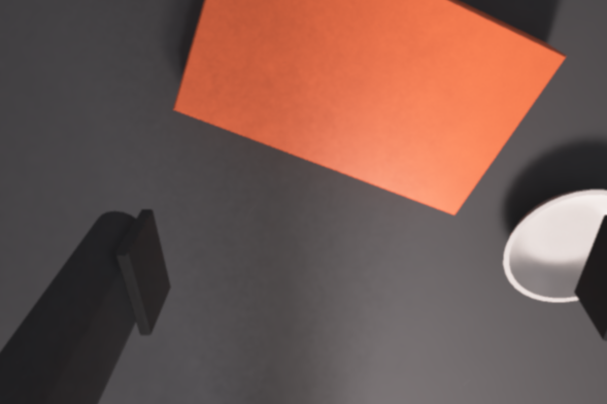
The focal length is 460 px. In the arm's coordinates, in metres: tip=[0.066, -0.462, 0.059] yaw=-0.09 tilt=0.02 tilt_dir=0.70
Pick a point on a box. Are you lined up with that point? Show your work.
Box: at (357, 64)
Where the gripper would land: (350, 77)
Offset right in the image ≈ 0.003 m
Offset up in the image ≈ 0.006 m
Image right, in the arm's axes = (cos(yaw), sin(yaw)) = (cos(-0.09), sin(-0.09)) = (0.996, -0.090)
Image up, in the arm's axes = (-sin(yaw), cos(yaw)) = (0.090, 0.996)
Move = offset right × image right + offset up × image up = 0.003 × (0.996, -0.090) + 0.006 × (0.090, 0.996) = (0.004, 0.006) m
New position = tip + move = (0.066, -0.462) + (0.004, 0.006) = (0.070, -0.456) m
Length of the move = √(0.004² + 0.006²) = 0.007 m
Lined up (within 0.02 m)? 0.007 < 0.02, so yes
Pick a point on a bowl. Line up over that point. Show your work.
Bowl: at (561, 241)
Where the gripper would land: (350, 77)
Offset right in the image ≈ 0.131 m
Offset up in the image ≈ -0.109 m
Image right, in the arm's axes = (cos(yaw), sin(yaw)) = (cos(-0.09), sin(-0.09)) = (0.996, -0.090)
Image up, in the arm's axes = (-sin(yaw), cos(yaw)) = (0.090, 0.996)
Move = offset right × image right + offset up × image up = 0.131 × (0.996, -0.090) + (-0.109) × (0.090, 0.996) = (0.121, -0.120) m
New position = tip + move = (0.066, -0.462) + (0.121, -0.120) = (0.187, -0.582) m
Length of the move = √(0.121² + (-0.120)²) = 0.170 m
Lined up before moving (within 0.02 m)? 0.170 ≥ 0.02, so no
